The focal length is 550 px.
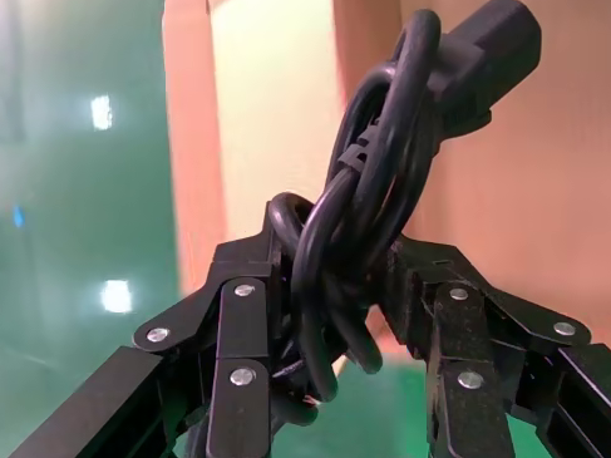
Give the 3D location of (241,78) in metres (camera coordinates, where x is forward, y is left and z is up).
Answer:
(0.390, 0.046, 0.108)

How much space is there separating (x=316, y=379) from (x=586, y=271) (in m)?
0.184

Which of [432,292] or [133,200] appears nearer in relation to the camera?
[432,292]

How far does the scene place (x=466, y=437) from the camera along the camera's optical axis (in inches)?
3.36

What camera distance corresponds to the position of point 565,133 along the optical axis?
265mm

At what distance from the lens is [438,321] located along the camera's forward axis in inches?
4.40

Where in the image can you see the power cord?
(392, 149)

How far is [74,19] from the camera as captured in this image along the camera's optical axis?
1.751 feet

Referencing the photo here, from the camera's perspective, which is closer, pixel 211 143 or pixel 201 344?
pixel 201 344

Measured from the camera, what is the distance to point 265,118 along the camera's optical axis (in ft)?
1.243

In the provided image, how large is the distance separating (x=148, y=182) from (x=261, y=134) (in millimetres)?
152

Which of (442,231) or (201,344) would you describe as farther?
(442,231)

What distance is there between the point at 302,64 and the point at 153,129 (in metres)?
0.181

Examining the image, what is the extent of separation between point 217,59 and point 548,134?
24.2 centimetres

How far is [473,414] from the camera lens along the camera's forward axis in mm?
89

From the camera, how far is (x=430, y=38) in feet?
0.406

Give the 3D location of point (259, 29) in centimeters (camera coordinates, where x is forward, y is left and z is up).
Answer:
(37.3, 3.2, 13.8)

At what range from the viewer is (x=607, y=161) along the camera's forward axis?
25.5 cm
